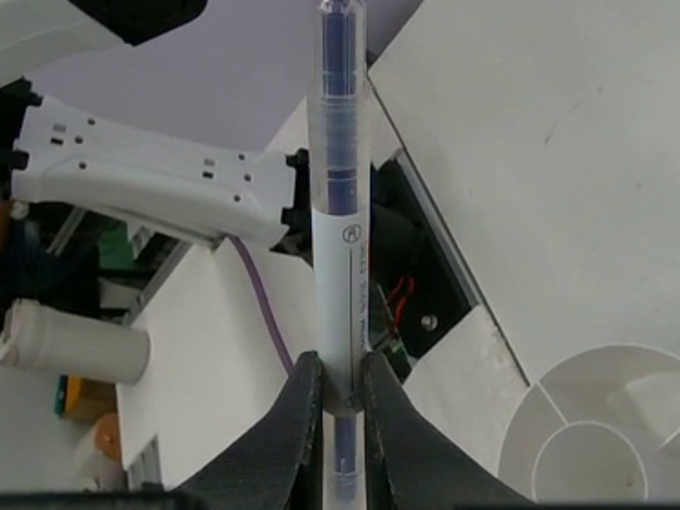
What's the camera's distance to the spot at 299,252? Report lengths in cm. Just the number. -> 56.0
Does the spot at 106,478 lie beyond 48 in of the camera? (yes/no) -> Yes
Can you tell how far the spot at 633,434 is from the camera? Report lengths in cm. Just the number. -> 33.4
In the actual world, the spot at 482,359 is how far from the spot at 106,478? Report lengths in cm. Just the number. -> 215.4
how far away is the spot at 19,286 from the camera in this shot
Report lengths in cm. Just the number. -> 179.3
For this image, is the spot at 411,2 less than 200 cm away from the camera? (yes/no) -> Yes
